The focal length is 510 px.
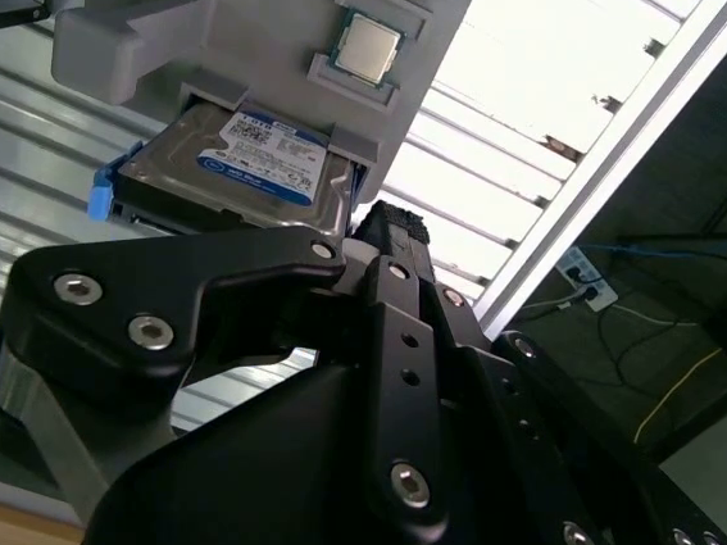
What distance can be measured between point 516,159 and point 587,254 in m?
1.073

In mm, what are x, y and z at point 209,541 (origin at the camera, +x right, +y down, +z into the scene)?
(-17, 30, 56)

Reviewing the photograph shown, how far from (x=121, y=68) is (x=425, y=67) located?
18.8 centimetres

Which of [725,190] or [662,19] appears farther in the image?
[725,190]

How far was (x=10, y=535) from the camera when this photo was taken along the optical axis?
0.857 meters

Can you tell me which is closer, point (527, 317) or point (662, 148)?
point (662, 148)

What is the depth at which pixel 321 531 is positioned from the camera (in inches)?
2.51

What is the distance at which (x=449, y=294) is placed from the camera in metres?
0.135

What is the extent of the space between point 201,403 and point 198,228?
13.19 inches

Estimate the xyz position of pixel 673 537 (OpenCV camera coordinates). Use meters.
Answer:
(0.051, 0.044, 0.084)

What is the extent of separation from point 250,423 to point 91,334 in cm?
2.5

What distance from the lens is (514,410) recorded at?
9.1 centimetres

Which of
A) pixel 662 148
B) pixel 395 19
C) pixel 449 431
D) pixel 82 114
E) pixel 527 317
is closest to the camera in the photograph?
pixel 449 431

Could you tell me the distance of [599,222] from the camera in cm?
128.0

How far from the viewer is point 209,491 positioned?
62mm

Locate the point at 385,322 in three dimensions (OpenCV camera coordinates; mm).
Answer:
(4, 10, 98)

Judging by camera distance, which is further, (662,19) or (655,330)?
(655,330)

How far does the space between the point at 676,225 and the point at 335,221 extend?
1300 mm

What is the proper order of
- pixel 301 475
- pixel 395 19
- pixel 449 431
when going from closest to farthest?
pixel 301 475, pixel 449 431, pixel 395 19

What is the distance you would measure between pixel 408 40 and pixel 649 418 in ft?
5.795

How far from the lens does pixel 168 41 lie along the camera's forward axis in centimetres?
25.4

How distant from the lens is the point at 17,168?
376 mm

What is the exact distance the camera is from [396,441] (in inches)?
2.83
